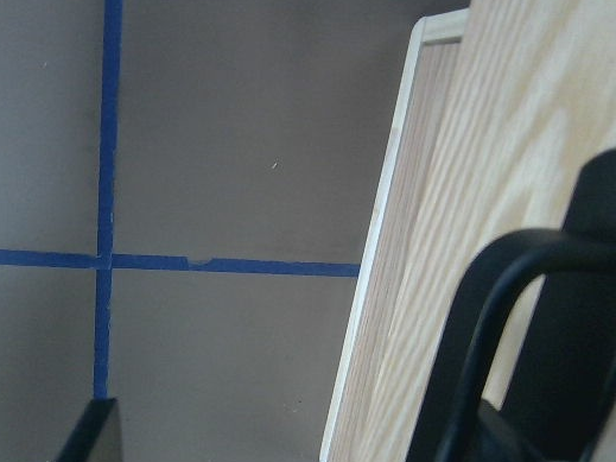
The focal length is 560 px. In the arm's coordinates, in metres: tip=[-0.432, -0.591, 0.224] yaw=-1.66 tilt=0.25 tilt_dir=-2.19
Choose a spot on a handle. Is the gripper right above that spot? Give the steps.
Handle: at (474, 352)
Going straight down, the gripper lands at: (197, 229)
Gap right in the image ≈ 0.034 m
Gap up in the image ≈ 0.031 m (measured parallel to the ground, though from here the point appears below the landing spot)
Image right, in the arm's axes = (cos(yaw), sin(yaw)) = (cos(-1.66), sin(-1.66)) = (-0.089, -0.996)
Image up, in the arm's axes = (-sin(yaw), cos(yaw)) = (0.996, -0.089)
Move = gap right × image right + gap up × image up = 0.034 × (-0.089, -0.996) + 0.031 × (0.996, -0.089) = (0.028, -0.037) m
New position = tip + move = (-0.432, -0.591) + (0.028, -0.037) = (-0.404, -0.628) m
Length of the move = √(0.028² + (-0.037)²) = 0.046 m
Lined up (within 0.02 m)? 0.046 ≥ 0.02, so no
